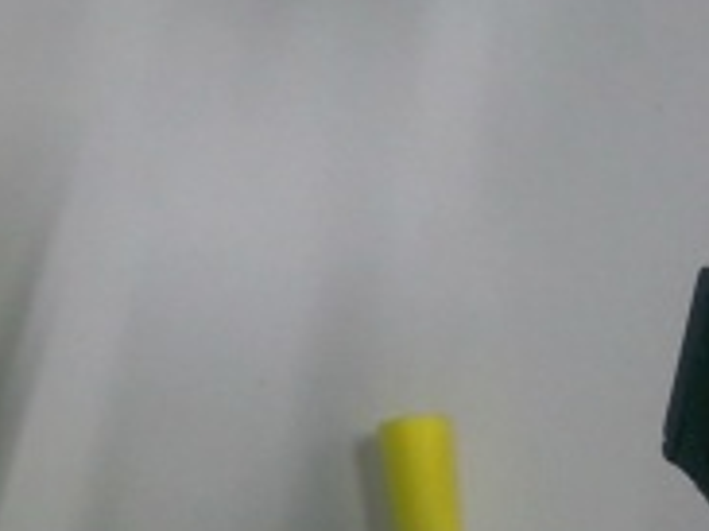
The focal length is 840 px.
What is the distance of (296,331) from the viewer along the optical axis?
164 millimetres

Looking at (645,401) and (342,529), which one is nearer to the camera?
(342,529)

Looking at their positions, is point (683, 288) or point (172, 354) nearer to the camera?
point (172, 354)

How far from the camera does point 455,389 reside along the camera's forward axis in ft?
0.545

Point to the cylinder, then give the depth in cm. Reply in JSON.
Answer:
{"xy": [420, 486], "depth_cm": 14.5}

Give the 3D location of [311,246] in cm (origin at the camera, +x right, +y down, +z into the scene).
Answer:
(-0.9, -0.4, 17.2)

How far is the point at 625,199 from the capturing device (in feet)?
0.628

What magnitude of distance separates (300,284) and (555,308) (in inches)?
2.00

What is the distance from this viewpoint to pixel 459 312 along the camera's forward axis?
173mm

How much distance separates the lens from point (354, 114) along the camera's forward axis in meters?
0.186

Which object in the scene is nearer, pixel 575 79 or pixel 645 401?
pixel 645 401

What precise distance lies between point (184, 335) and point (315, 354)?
0.025 m

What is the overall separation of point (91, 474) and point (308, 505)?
39 mm

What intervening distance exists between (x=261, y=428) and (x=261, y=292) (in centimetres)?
2.7

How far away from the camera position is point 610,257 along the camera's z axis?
0.185 m

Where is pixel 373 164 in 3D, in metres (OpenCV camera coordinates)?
(0.003, -0.021, 0.182)

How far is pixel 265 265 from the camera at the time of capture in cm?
16.8

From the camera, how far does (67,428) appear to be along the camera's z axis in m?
0.147
